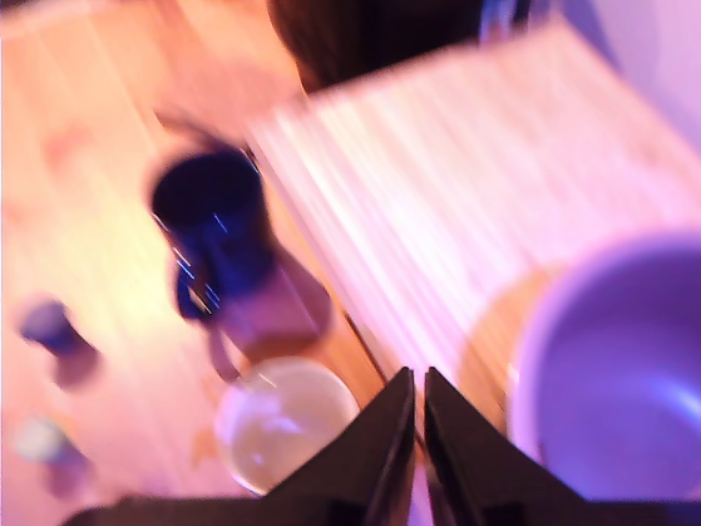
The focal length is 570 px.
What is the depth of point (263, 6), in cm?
67.9
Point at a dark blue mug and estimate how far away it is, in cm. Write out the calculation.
Position in the image: (207, 205)
Edges: (195, 155), (234, 296)
Span in the image = sqrt((234 - 195)^2 + (296 - 155)^2) = 146 px
True span ≈ 11.9 cm
Depth = focal length * true span / span in the image = 570 * 11.9 / 146 = 46.5 cm
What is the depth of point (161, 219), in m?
0.414
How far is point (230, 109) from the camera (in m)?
0.584
